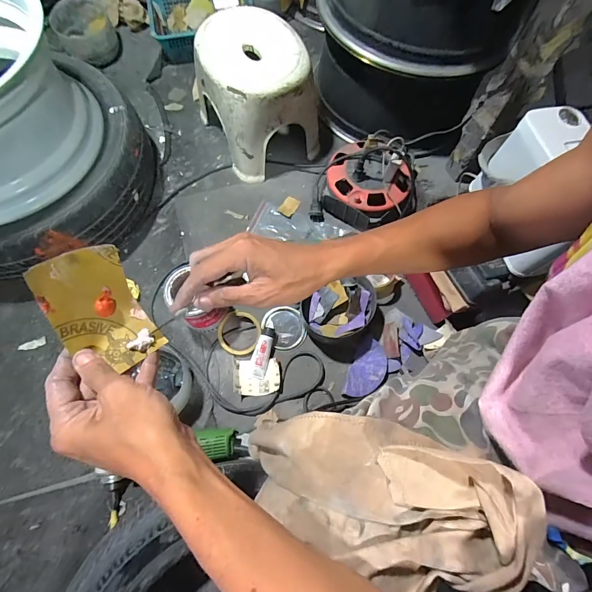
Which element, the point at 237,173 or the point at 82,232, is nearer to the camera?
the point at 82,232

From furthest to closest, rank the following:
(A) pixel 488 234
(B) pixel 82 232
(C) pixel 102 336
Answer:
(B) pixel 82 232 → (A) pixel 488 234 → (C) pixel 102 336

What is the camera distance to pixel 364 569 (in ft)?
0.70

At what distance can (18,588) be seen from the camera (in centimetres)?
57.2

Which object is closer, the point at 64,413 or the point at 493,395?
the point at 64,413

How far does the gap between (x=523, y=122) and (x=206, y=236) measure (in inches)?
26.29

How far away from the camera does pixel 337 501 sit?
0.23 metres

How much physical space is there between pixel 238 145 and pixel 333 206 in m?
0.27

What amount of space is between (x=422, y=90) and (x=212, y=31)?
48.9 cm

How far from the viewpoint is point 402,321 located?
76.4 centimetres

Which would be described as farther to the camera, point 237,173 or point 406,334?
point 237,173

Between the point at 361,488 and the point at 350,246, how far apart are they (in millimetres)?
215

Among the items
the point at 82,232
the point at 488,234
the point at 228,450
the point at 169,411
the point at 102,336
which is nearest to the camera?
the point at 169,411

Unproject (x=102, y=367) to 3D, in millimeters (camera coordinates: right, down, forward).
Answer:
(-153, 57, 263)

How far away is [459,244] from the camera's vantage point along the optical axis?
0.37m

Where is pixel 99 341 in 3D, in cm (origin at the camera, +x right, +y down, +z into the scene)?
(-17.1, 4.0, 29.0)

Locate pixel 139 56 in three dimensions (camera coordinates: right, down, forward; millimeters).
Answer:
(-494, -753, 1074)

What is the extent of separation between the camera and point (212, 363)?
71.6 cm

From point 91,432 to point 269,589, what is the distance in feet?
0.49

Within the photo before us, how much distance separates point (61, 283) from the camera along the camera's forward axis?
0.26 m

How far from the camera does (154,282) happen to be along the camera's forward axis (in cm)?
78.9

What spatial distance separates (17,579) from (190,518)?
677 mm

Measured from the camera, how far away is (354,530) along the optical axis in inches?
8.81
